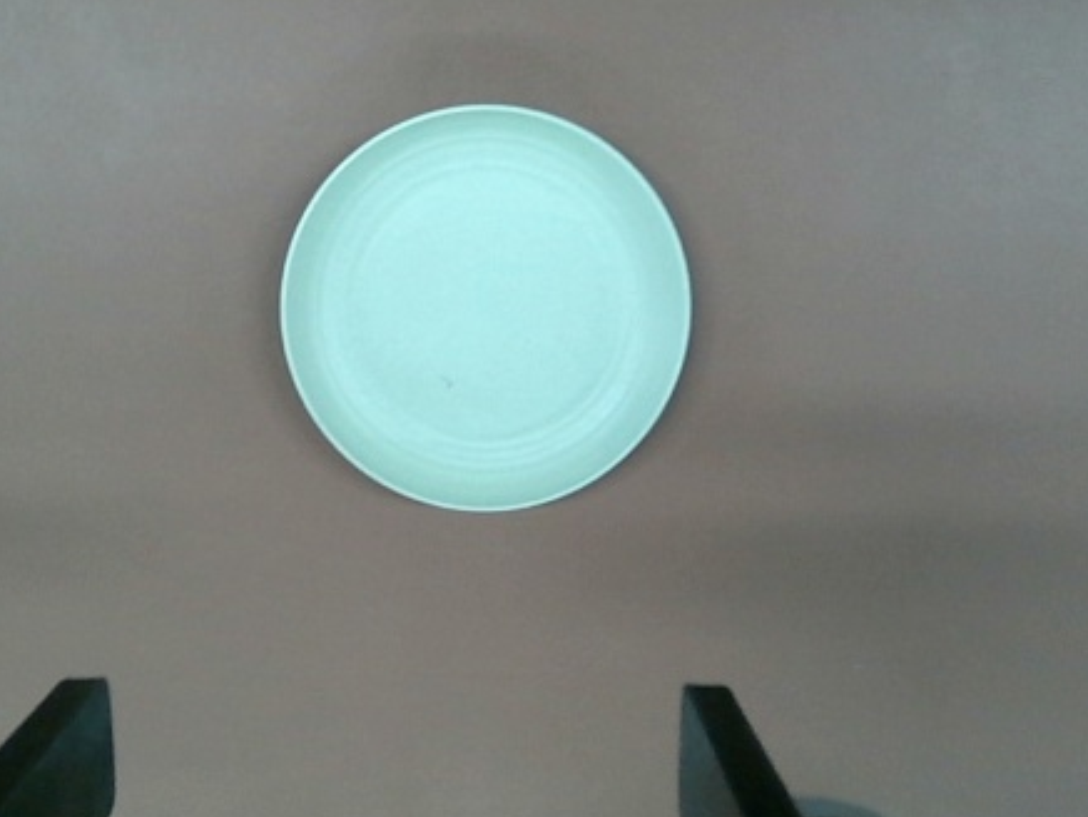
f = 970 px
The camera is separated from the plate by 0.55 m.
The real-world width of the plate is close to 0.23 m.
